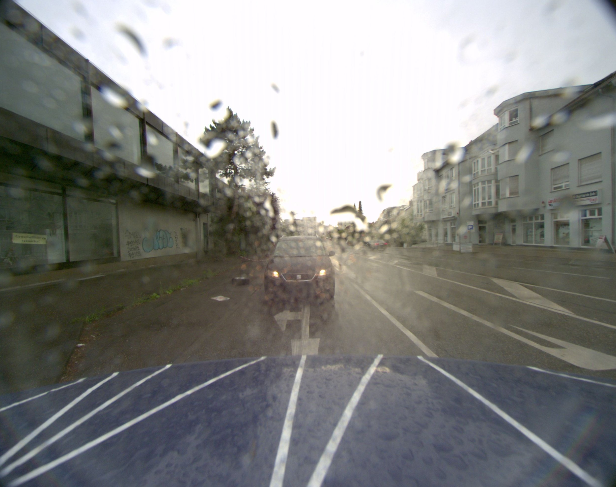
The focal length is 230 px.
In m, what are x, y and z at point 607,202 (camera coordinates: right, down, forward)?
(17.19, -2.36, 13.20)

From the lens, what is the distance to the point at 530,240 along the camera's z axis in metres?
19.6

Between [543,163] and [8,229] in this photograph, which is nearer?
[8,229]

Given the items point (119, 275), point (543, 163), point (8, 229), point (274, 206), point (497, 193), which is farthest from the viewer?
point (274, 206)

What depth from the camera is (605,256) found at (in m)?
12.8

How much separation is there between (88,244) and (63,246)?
3110mm

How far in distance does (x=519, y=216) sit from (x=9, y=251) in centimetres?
3084

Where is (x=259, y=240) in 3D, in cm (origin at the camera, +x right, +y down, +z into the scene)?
(-618, -33, 2833)

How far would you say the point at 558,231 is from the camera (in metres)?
16.7

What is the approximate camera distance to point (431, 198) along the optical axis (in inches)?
1171

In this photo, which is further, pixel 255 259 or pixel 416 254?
pixel 416 254

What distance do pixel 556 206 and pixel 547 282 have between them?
45.3 feet

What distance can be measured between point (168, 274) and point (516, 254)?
21.4m

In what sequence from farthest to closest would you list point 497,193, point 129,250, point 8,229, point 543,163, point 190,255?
point 497,193 → point 543,163 → point 190,255 → point 129,250 → point 8,229

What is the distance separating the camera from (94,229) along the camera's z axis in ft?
34.3

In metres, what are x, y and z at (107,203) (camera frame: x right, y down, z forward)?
(-10.20, -2.03, 11.25)

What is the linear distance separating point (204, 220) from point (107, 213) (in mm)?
7084

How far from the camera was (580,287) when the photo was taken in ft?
21.9

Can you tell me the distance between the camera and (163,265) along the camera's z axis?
42.3 ft

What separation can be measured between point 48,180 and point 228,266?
8144mm

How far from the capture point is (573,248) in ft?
50.3

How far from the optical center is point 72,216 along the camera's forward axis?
9.54m
